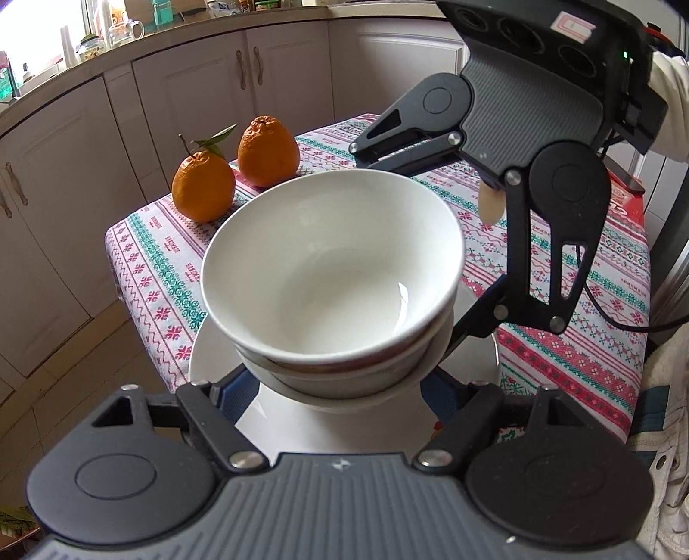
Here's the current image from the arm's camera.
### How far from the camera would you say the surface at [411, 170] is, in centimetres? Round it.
The surface at [411, 170] sits about 17 cm away.

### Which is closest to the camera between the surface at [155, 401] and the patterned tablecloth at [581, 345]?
That would be the surface at [155, 401].

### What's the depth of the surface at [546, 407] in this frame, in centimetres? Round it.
Roughly 8 cm from the viewpoint.

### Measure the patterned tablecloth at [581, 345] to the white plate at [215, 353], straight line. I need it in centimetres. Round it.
Looks like 28 cm.

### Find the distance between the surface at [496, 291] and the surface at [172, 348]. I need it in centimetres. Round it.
They're about 23 cm apart.

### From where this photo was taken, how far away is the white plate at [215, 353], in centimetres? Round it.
Looks like 19 cm.

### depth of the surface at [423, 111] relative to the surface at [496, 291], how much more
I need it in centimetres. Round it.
Close to 2 cm.

